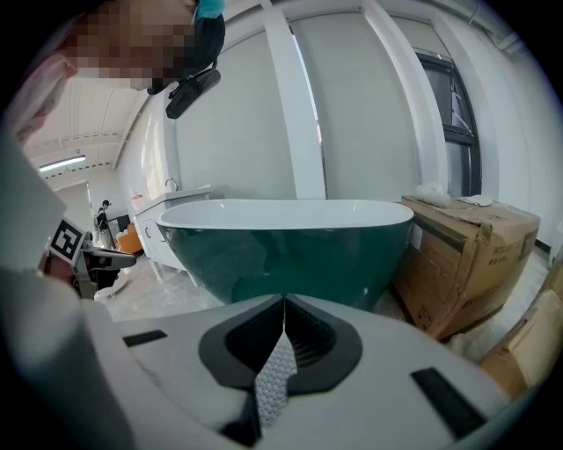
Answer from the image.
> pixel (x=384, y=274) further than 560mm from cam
no
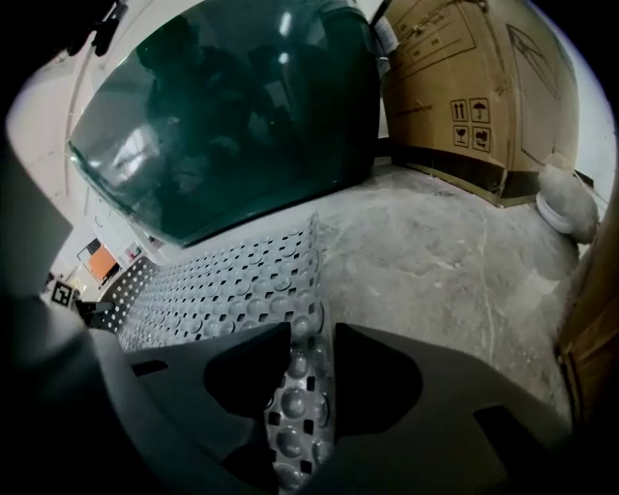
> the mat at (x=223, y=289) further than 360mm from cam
no
